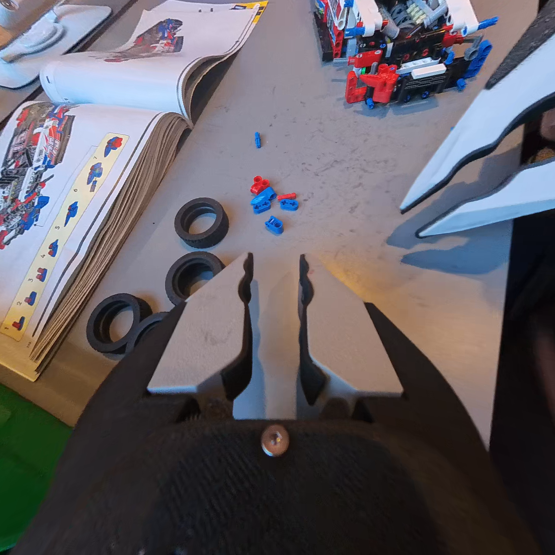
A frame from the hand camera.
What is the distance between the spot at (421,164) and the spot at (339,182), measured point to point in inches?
3 in
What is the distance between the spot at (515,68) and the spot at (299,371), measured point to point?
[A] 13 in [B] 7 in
[B] 7 in
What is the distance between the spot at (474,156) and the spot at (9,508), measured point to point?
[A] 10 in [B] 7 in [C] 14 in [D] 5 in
[A] 10 in
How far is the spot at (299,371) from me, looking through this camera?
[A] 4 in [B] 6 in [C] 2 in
[B] 6 in
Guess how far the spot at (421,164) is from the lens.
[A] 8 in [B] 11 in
[A] 8 in
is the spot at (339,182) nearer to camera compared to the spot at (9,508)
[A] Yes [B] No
[B] No
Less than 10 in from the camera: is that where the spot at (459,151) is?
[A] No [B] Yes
[B] Yes
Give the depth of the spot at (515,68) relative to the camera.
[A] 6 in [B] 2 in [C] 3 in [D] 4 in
[D] 4 in
